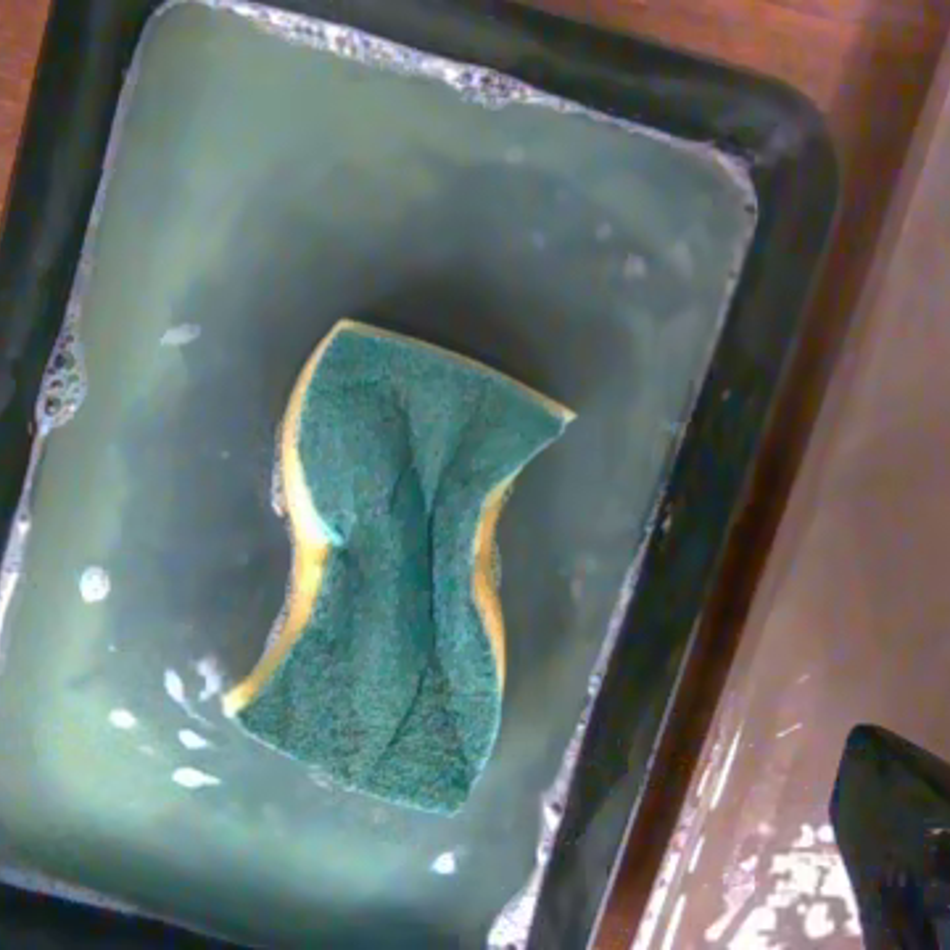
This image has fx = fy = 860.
distance left right from fingers to the green sponge? Answer in a sentence.
=> Measured sideways from the fingers, the position of the green sponge is 0.6 cm to the left.
How far away from the viewer does the green sponge sit? Answer in a sentence.
=> The estimated depth of the green sponge from the camera is 21.8 cm.
